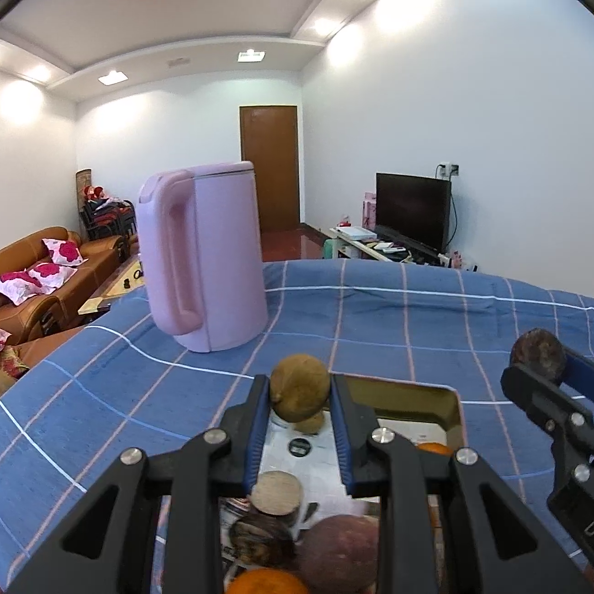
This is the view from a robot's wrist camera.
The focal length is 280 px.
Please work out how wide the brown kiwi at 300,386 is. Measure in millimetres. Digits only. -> 24
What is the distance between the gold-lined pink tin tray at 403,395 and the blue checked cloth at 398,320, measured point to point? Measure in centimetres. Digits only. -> 16.3
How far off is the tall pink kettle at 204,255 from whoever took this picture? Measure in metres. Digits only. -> 0.273
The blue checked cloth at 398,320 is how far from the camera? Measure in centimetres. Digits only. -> 35.5
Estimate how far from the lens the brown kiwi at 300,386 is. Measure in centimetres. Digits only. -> 10.7
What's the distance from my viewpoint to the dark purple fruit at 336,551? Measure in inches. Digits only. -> 3.8
